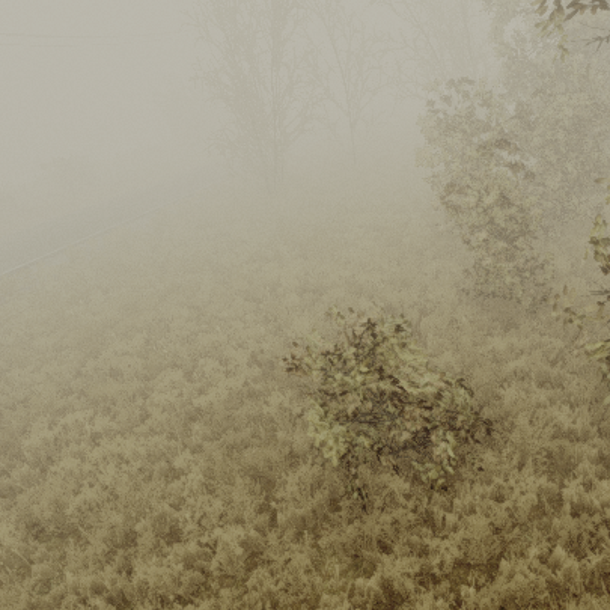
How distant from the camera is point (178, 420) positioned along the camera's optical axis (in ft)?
27.0

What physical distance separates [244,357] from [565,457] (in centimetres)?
562

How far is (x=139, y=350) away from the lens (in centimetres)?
1069

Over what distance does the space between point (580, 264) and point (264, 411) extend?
756cm

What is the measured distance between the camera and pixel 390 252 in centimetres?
1245

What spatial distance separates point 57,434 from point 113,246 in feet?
40.8

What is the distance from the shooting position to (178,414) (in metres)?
8.57

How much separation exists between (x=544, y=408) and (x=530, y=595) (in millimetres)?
2931

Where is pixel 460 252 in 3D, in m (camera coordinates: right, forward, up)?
(3.96, 11.91, 1.36)

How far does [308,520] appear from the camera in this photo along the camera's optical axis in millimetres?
5903

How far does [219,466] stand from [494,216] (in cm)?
599

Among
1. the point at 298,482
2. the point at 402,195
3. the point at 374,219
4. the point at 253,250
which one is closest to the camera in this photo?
the point at 298,482

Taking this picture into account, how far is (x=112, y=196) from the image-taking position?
110 ft

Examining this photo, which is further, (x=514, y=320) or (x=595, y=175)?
(x=595, y=175)

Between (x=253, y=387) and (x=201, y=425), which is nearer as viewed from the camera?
(x=201, y=425)

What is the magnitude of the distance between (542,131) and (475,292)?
14.9 feet

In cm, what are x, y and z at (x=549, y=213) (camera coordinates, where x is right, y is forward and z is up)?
(625, 1178, 236)

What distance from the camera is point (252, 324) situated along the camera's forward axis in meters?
10.7

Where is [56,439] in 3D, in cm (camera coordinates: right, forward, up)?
(-434, 895, -234)

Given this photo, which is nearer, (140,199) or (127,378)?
(127,378)

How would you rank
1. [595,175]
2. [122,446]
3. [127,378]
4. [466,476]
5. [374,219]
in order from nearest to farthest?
[466,476] → [122,446] → [127,378] → [595,175] → [374,219]
